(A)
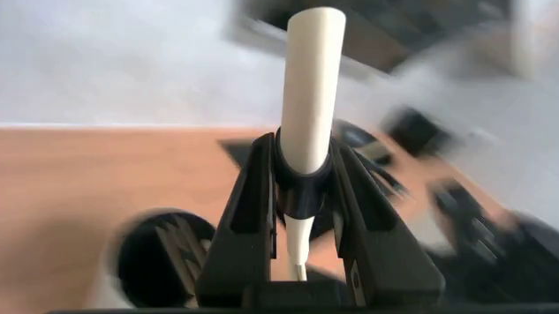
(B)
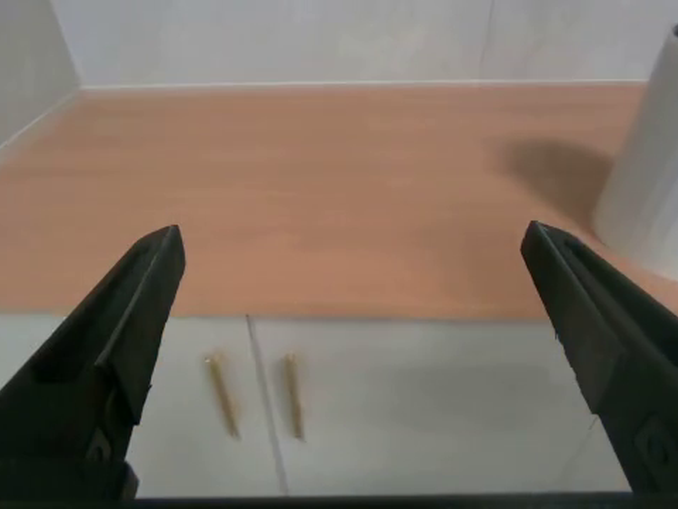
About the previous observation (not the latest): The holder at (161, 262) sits 32.2 cm from the camera.
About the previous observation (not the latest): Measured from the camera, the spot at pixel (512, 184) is 136.4 cm away.
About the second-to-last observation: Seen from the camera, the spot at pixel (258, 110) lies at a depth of 109.6 cm.
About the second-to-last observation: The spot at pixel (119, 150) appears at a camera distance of 67.1 cm.
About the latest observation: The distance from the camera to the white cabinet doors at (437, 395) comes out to 53.0 cm.
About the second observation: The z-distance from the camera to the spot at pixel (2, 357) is 49.6 cm.
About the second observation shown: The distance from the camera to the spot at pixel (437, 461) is 66.6 cm.
